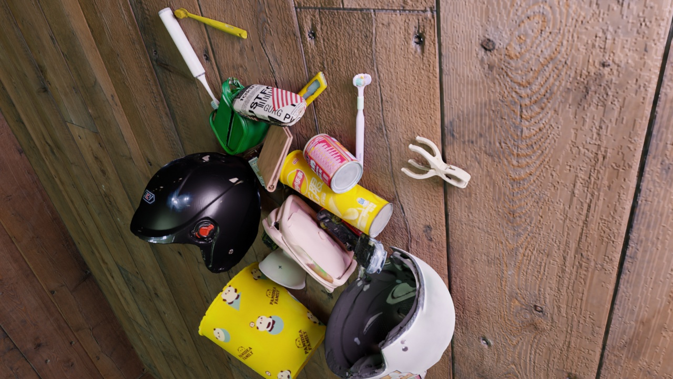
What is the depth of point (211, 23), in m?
0.890
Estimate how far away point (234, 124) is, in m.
0.926
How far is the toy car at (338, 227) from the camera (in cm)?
92.6
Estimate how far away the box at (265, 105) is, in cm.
84.4
